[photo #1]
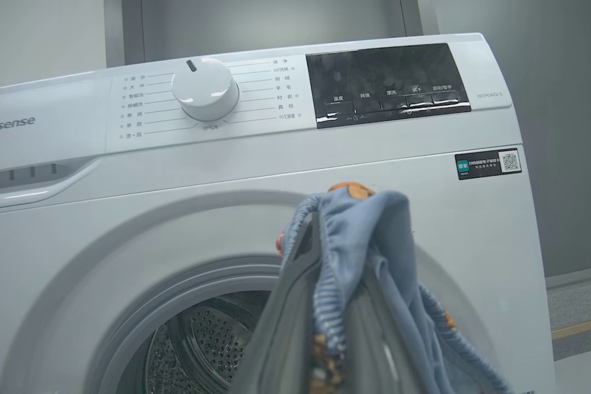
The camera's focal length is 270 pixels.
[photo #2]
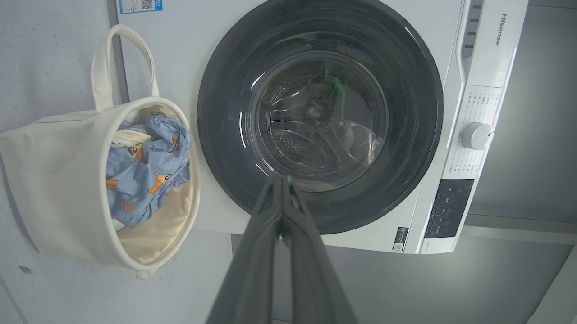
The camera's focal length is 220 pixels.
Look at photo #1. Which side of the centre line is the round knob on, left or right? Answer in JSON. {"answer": "left"}
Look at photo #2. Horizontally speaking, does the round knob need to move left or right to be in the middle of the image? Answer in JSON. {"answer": "left"}
